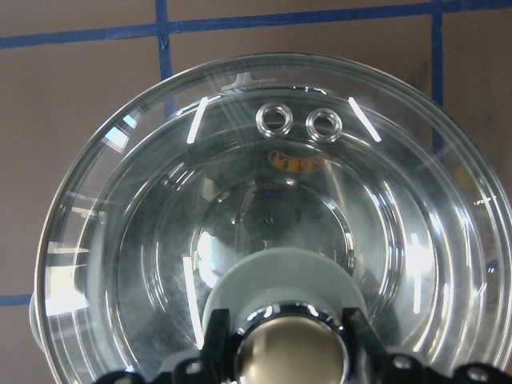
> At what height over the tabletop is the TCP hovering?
7.4 inches
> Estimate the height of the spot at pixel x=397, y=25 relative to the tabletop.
0.0 inches
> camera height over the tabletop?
13.4 inches
